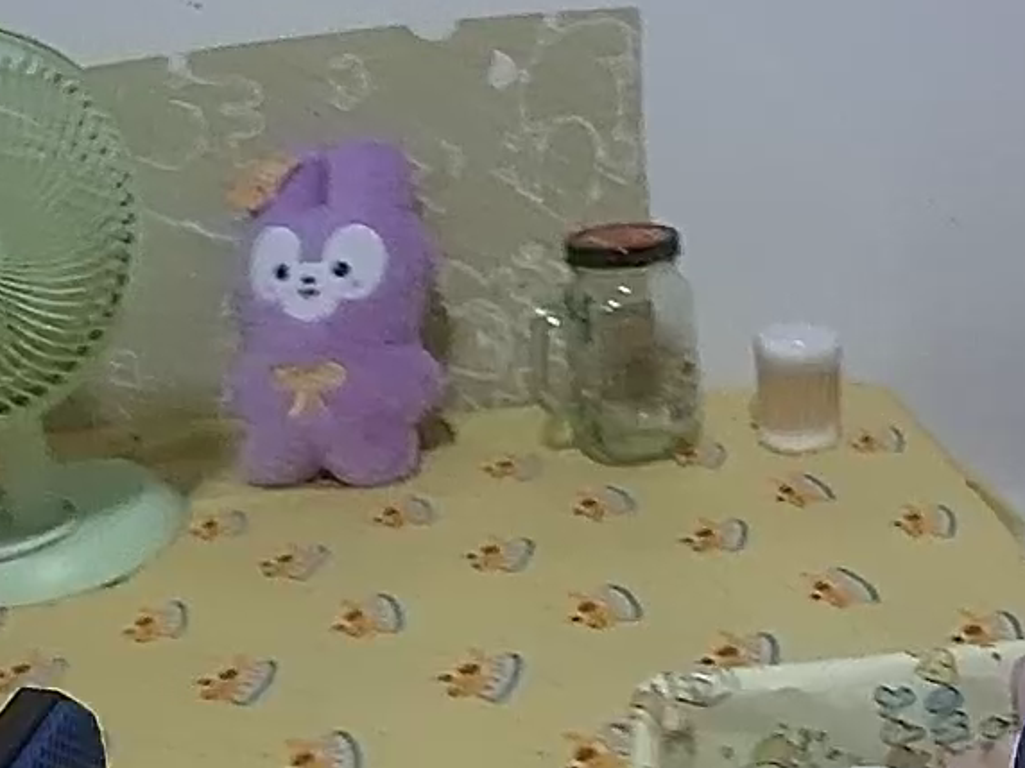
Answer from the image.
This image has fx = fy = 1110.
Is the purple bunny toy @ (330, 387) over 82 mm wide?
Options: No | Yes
Yes
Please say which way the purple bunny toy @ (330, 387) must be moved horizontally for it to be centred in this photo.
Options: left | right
right
